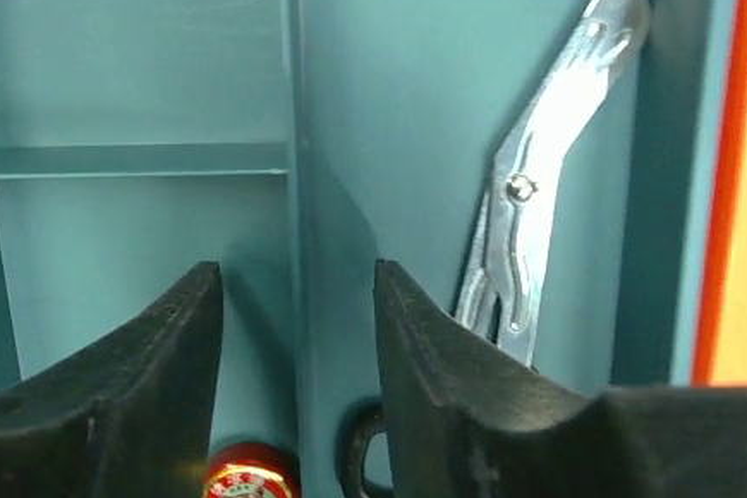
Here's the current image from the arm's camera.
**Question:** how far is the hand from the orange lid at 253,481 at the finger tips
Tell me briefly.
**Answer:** Distance from the claw tips to the orange lid at 253,481 is estimated at 2.2 inches.

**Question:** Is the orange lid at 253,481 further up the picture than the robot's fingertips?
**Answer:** No.

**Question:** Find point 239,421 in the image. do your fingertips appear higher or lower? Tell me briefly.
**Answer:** The fingertips are higher in the image.

